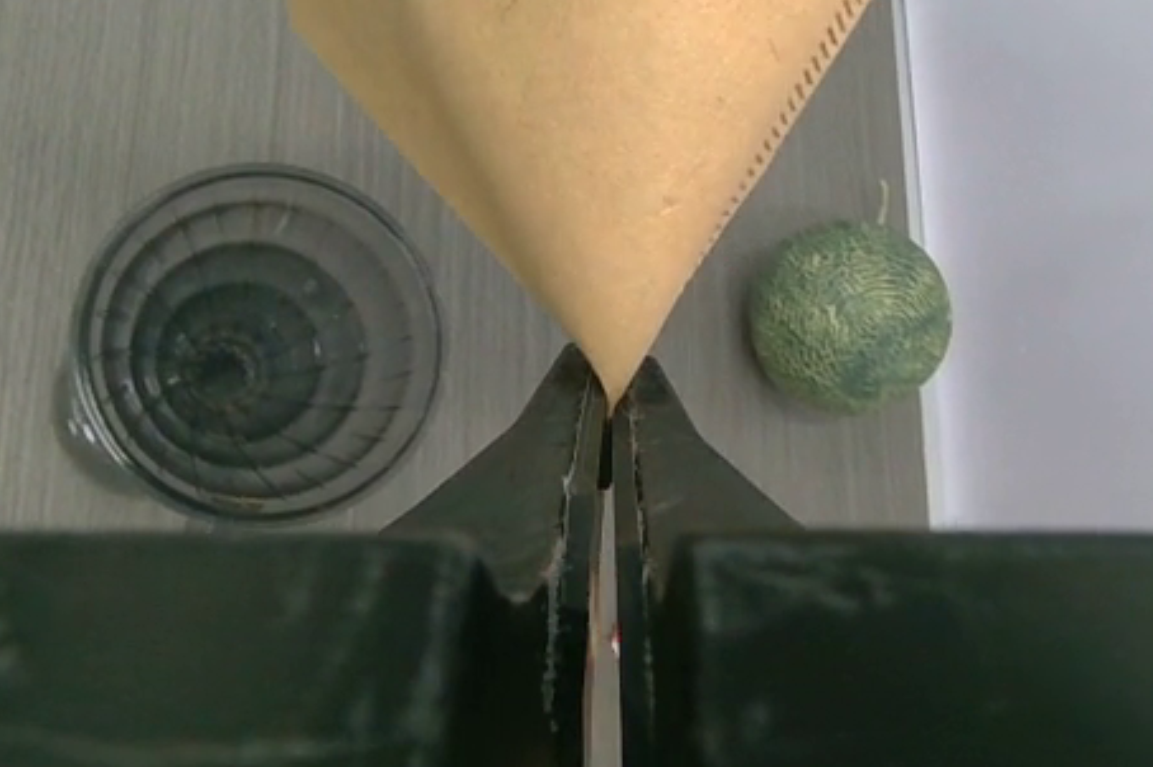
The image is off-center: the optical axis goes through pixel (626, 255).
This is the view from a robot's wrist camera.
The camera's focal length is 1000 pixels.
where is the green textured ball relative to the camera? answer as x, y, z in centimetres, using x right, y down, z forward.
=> (12.7, 2.6, 56.2)
